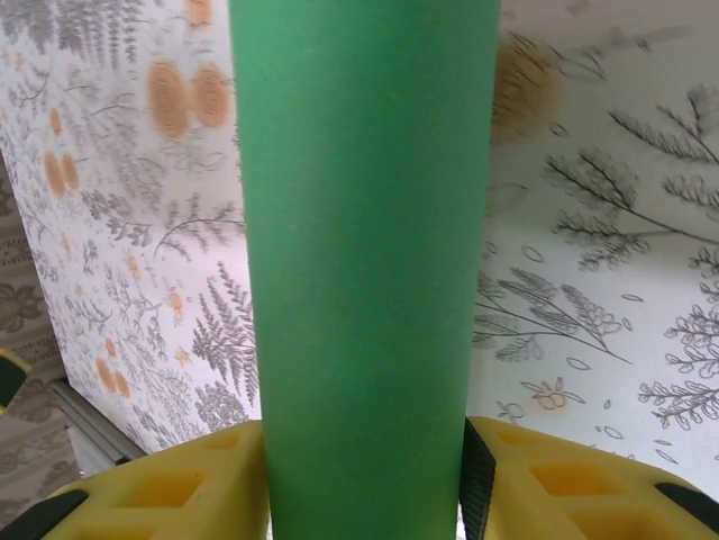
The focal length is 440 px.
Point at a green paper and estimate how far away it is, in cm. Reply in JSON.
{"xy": [365, 96], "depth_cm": 4.9}
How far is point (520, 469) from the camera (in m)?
0.067
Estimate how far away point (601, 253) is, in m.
0.123
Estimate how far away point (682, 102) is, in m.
0.103
